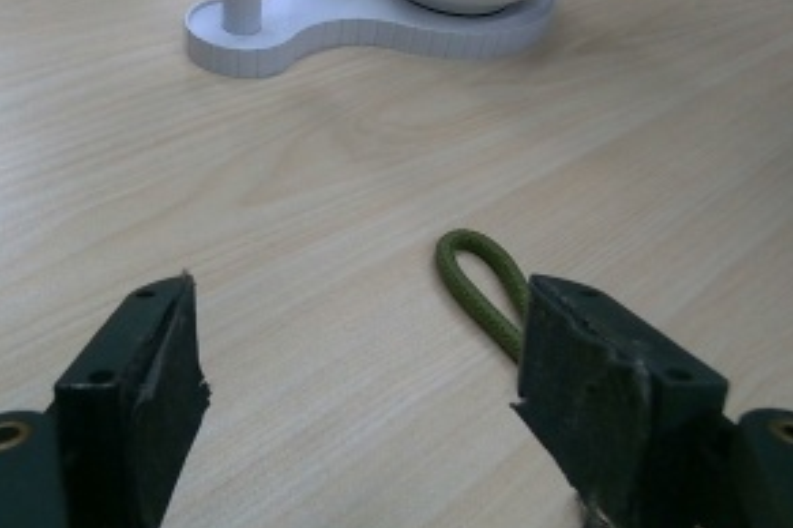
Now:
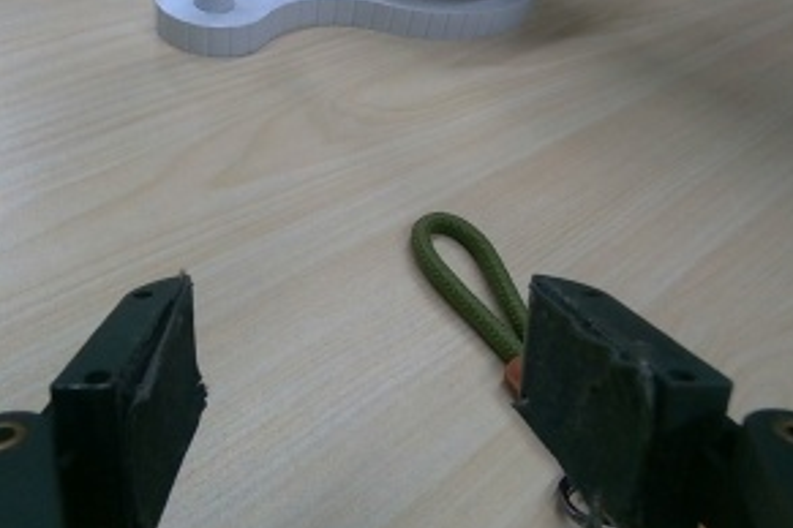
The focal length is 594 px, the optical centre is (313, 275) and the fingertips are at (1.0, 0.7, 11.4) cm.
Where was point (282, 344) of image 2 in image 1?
[313, 357]
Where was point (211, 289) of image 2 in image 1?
[245, 304]
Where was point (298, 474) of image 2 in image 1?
[331, 482]
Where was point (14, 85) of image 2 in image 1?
[53, 107]
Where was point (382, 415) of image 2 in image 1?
[411, 425]
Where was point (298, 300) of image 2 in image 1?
[328, 315]
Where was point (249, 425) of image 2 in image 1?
[284, 435]
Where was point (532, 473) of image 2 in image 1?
[556, 484]
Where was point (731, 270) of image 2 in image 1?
[750, 285]
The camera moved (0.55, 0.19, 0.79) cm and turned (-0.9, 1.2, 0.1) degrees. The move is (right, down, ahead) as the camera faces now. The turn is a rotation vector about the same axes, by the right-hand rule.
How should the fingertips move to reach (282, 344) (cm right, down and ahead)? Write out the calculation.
Match in image 1: (313, 357)
Lens distortion: small
Corrected for the turn = (313, 357) rotated by (0.9, -1.2, -0.1) degrees = (301, 348)
Disparity in x = 301 - 282 = 19 px
Pixels from centre = 301 - 313 = -12 px
Depth = (focal length * move right - pixels from centre * move ahead) / disparity = (594 * 0.55 - (-12) * 0.79) / 19 = (326.7 - (-9.48)) / 19 = 336.18 / 19 = 17.7 cm
Right of the camera = (x - centre x) * depth / focal length = (282 - 313) * 17.7 / 594 = -0.9 cm
Down from the camera = (y - centre y) * depth / focal length = (344 - 275) * 17.7 / 594 = 2.1 cm
Offset = (right, down, depth) - fingertips = (-0.9, 2.1, 17.7) - (1.0, 0.7, 11.4) = (-1.9, 1.4, 6.3) cm
If I closed now, would that point be between the fingertips? no
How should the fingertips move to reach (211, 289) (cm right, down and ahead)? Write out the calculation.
Match in image 1: (245, 304)
Lens distortion: small
Corrected for the turn = (245, 304) rotated by (0.9, -1.2, -0.1) degrees = (232, 295)
Disparity in x = 232 - 211 = 21 px
Pixels from centre = 232 - 313 = -81 px
Depth = (focal length * move right - pixels from centre * move ahead) / disparity = (594 * 0.55 - (-81) * 0.79) / 21 = (326.7 - (-63.99)) / 21 = 390.69 / 21 = 18.6 cm
Right of the camera = (x - centre x) * depth / focal length = (211 - 313) * 18.6 / 594 = -3.2 cm
Down from the camera = (y - centre y) * depth / focal length = (289 - 275) * 18.6 / 594 = 0.4 cm
Offset = (right, down, depth) - fingertips = (-3.2, 0.4, 18.6) - (1.0, 0.7, 11.4) = (-4.2, -0.3, 7.2) cm
If I closed now, would that point be between the fingertips? no
